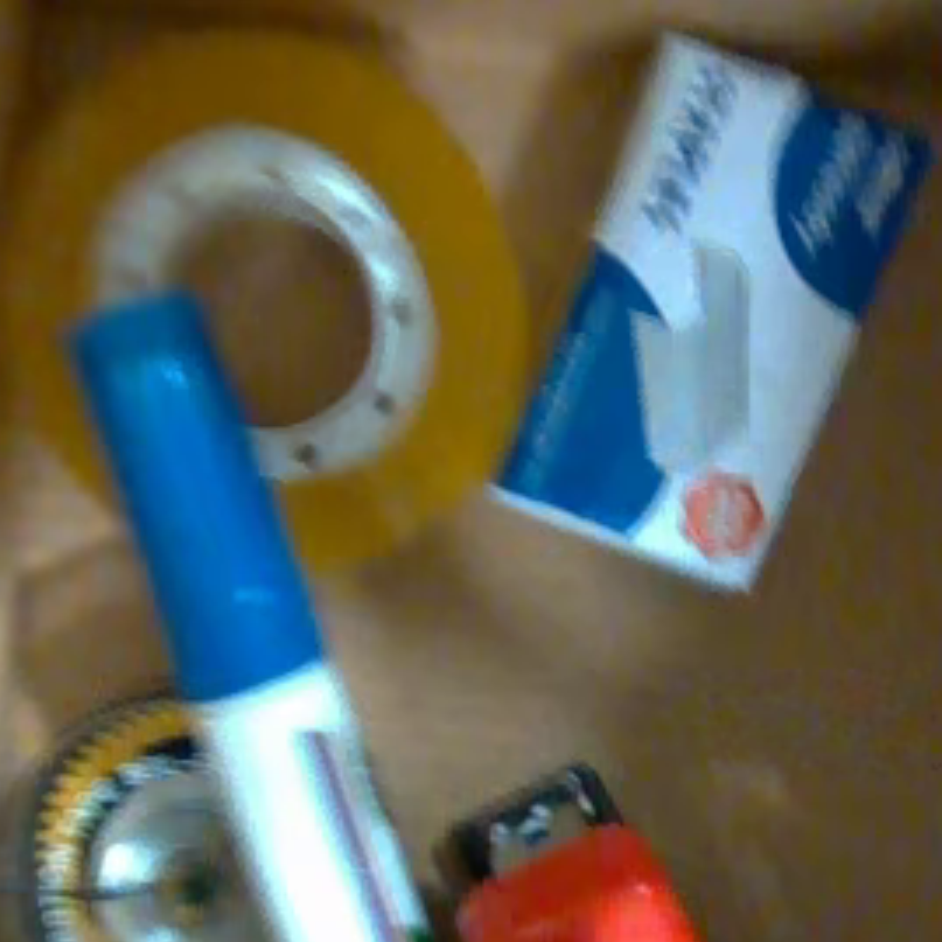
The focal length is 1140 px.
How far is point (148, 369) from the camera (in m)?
0.11
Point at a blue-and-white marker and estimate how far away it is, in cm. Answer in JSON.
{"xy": [320, 852], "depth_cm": 11.3}
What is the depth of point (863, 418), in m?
0.14
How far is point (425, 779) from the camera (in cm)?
14.5
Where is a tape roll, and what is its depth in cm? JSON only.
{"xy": [236, 124], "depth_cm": 12.0}
